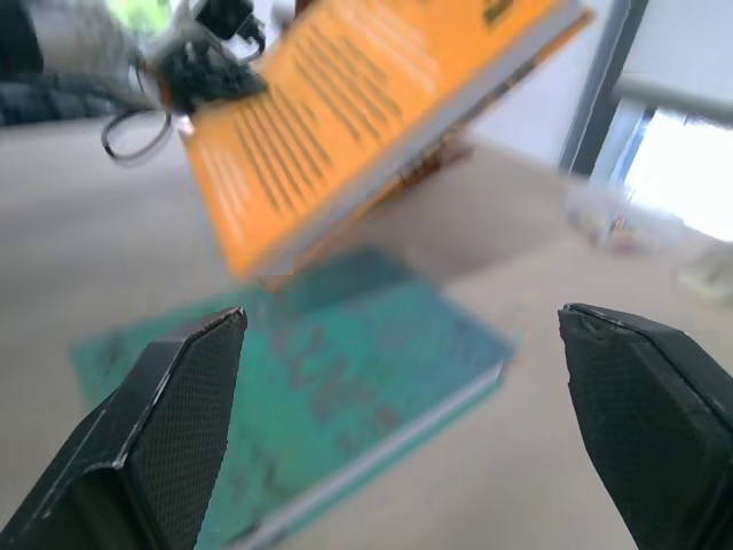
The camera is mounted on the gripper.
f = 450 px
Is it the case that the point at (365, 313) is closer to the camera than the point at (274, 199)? Nope
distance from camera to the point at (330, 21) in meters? ~0.322 m
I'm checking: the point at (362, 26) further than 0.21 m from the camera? Yep
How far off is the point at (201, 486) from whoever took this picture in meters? ~0.074 m
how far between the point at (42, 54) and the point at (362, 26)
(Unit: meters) ~0.248 m
